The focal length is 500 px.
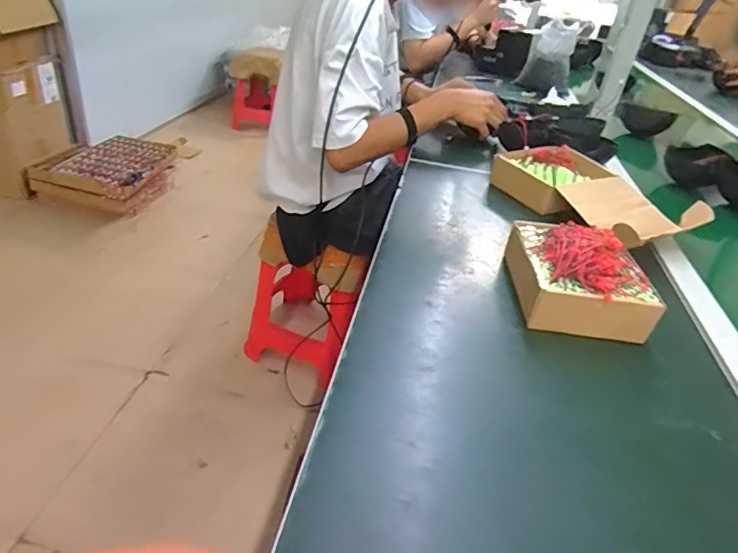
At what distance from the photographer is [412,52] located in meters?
1.859

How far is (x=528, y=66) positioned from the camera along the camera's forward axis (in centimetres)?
163.5

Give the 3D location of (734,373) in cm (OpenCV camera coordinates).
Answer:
(39.3, 10.4, 55.5)

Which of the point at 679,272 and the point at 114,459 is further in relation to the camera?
the point at 114,459

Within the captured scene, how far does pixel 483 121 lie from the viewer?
3.444 ft

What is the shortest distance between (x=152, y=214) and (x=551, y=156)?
1616mm

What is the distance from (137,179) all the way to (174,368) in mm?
815

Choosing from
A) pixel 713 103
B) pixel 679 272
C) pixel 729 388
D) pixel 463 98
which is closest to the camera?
pixel 729 388

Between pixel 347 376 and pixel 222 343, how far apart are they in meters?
1.117

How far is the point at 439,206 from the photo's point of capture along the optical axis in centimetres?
79.8

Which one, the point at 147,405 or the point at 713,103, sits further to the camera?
the point at 713,103

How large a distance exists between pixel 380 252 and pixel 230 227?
4.782 feet

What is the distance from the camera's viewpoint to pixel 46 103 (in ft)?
6.048

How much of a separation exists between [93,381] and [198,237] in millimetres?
788

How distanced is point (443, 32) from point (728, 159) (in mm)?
1129

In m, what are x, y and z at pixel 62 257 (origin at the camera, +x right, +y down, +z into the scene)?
(-1.055, -0.065, 1.686)

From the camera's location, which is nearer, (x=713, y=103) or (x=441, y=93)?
(x=441, y=93)

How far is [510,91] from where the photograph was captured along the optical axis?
1.631 m

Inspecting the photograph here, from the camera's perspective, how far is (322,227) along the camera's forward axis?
1145 millimetres

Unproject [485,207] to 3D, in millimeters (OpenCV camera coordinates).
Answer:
(193, -115, 843)

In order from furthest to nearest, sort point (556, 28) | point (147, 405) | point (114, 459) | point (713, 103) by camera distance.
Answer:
point (713, 103)
point (556, 28)
point (147, 405)
point (114, 459)

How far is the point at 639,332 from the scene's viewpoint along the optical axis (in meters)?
0.565

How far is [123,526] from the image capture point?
1073 mm
